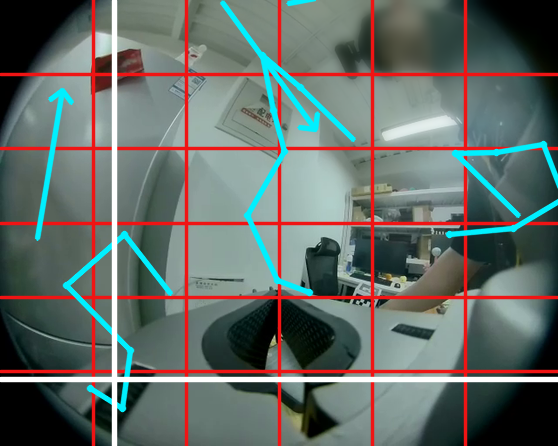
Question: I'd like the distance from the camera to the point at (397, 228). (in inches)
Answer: About 58.5 inches from the camera.

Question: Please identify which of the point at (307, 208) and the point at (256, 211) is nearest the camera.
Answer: The point at (256, 211) is closer.

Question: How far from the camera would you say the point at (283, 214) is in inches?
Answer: I'd estimate 34.9 inches.

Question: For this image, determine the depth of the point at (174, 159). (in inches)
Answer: It's roughly 19.2 inches from the lens.

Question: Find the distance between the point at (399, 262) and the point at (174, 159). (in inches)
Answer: I'd say 80.1 inches.

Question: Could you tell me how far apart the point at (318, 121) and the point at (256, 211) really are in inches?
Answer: Best guess: 50.7 inches.

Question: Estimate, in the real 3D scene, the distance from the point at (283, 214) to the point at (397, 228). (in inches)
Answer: Roughly 69.1 inches in a straight line.

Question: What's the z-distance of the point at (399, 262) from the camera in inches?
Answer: About 43.4 inches from the camera.

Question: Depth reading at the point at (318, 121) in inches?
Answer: Around 46.9 inches.

